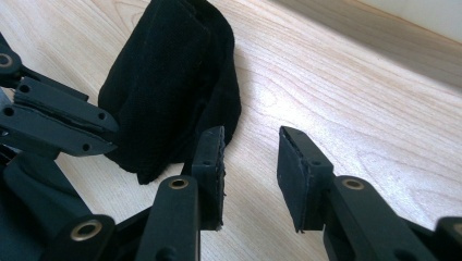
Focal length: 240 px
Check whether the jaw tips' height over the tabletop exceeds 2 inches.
No.

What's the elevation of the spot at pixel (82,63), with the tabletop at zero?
0.0 inches.

